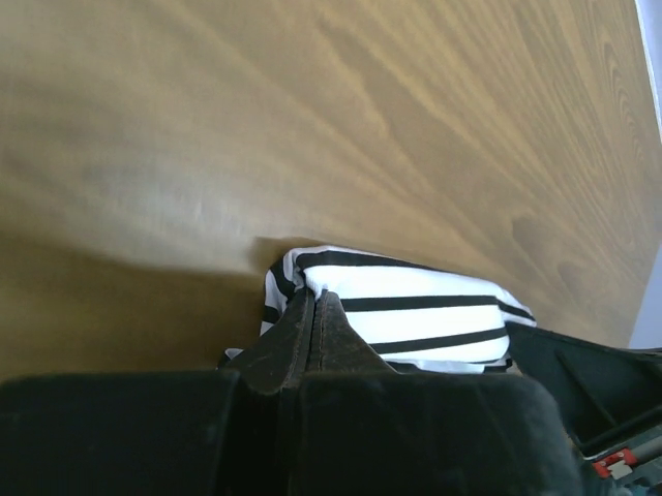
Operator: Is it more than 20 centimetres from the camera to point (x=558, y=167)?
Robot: yes
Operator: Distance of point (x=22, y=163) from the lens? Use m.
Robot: 0.091 metres
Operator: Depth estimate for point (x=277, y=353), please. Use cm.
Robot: 8.7 centimetres
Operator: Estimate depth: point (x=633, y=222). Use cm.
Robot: 50.3 centimetres
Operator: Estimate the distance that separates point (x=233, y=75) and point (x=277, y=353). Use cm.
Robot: 8.4 centimetres
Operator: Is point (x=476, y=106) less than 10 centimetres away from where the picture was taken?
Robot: no
